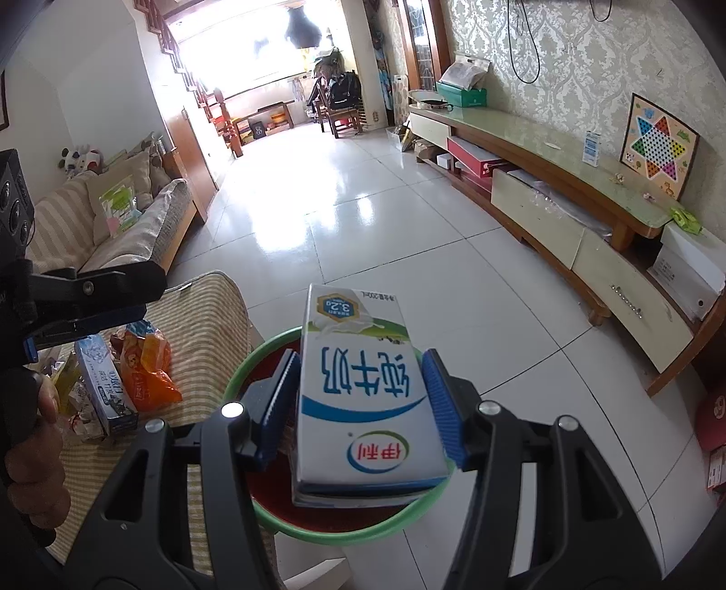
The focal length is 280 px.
> Give me the range from the camera to the sofa seen at (140, 236).
approximately 37.3 in
> Find the distance between the spot at (475, 233) and the sofa seen at (140, 236).
approximately 58.2 in
> Estimate depth: the spot at (534, 277).
approximately 34.1 in
> which one closer to camera, the spot at (178, 132) or the spot at (508, 341)?
the spot at (508, 341)
> Given 20 in, is the spot at (510, 215) nearer the camera than that?
nope
> From the viewpoint of this shot, is the spot at (475, 233) under 20 in away?
nope
> Please identify which of the spot at (444, 99) and the spot at (134, 316) is nearest the camera.
the spot at (134, 316)
